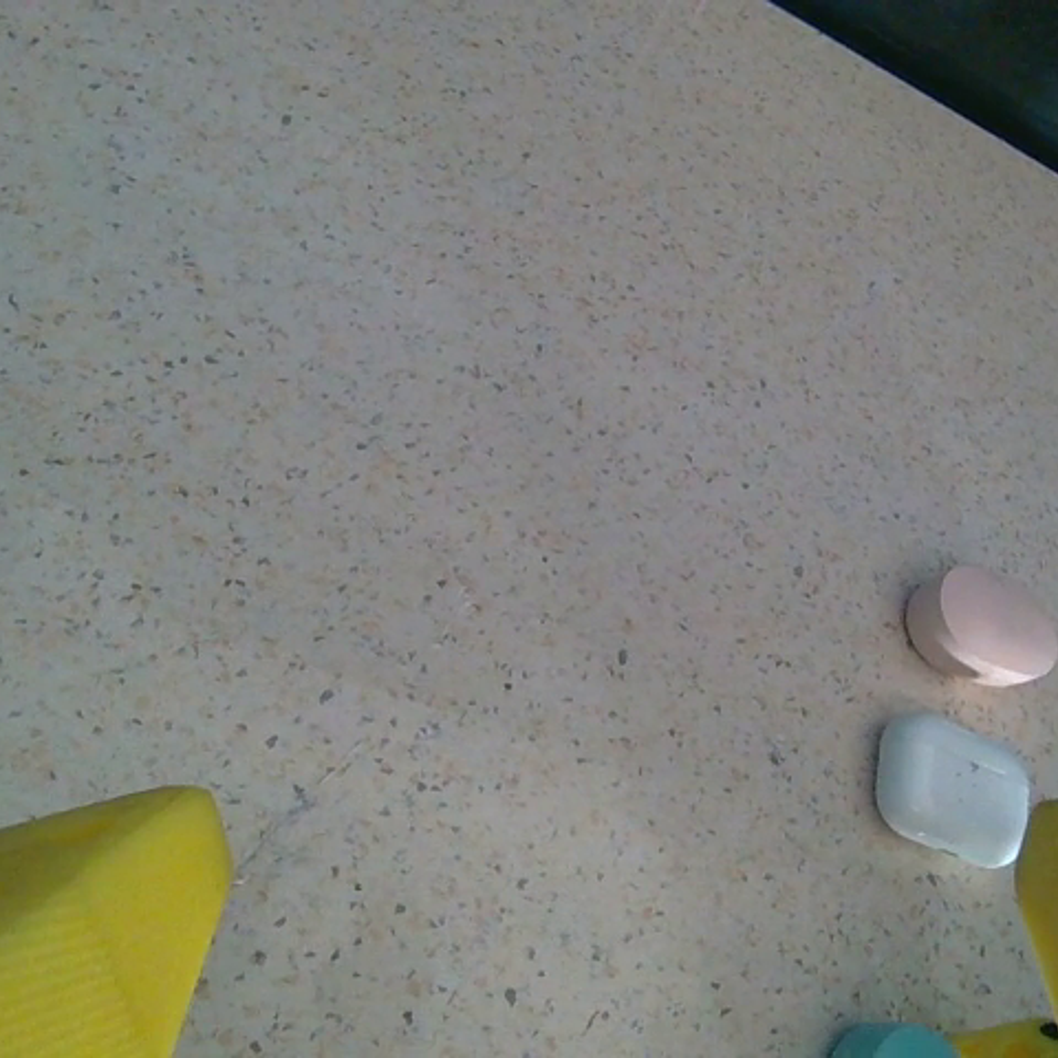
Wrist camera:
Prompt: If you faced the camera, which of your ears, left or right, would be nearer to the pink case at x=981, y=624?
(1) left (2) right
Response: 1

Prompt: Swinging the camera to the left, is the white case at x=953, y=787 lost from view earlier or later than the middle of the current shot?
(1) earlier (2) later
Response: 1

